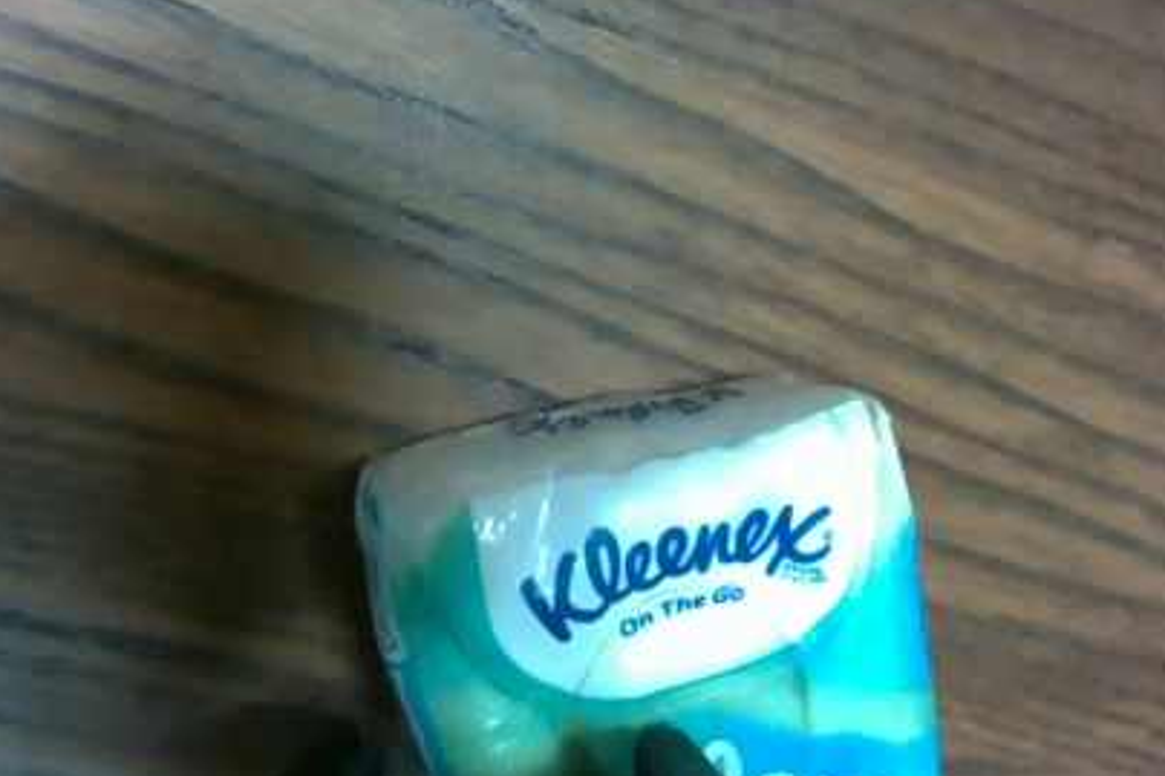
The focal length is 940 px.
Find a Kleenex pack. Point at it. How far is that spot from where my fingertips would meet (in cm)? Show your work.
Where the fingertips would meet: pixel (529, 775), depth ≈ 9.5 cm
Kleenex pack: pixel (644, 549), depth ≈ 8.3 cm
Ahead = object depth − fingertip depth = 8.3 − 9.5 = -1.2 cm
Right of the fingertips ≈ 1.0 cm
Down from the fingertips ≈ -2.4 cm
Total distance = √(ahead² + right² + down²) = √((-1.2)² + 1.0² + (-2.4)²) = 2.9 cm
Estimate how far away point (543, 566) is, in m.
0.082
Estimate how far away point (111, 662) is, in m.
0.096
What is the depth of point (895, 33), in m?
0.109
